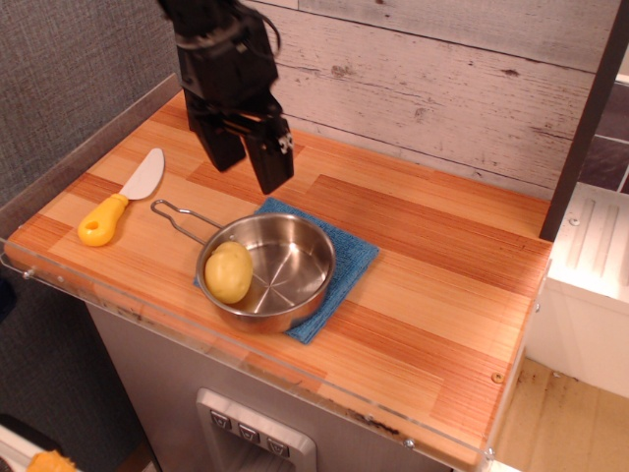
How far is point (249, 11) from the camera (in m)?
0.379
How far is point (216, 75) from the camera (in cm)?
37.2
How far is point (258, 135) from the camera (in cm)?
37.9
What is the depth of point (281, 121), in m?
0.387
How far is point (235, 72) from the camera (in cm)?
38.0
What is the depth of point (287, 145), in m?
0.386
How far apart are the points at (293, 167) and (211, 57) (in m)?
0.094
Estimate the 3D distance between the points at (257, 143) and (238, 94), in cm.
3.6
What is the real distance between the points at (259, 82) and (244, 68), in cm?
1.7
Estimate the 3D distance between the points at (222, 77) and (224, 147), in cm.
8.3
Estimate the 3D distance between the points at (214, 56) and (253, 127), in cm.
5.2
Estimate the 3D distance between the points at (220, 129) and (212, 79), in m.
0.068
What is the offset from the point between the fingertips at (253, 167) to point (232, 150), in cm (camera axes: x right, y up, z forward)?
-1.7, 1.5, 1.5
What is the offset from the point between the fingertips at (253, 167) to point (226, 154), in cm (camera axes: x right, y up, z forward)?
-2.1, 1.1, 1.3
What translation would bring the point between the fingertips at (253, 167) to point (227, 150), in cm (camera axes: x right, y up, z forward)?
-2.1, 1.4, 1.2
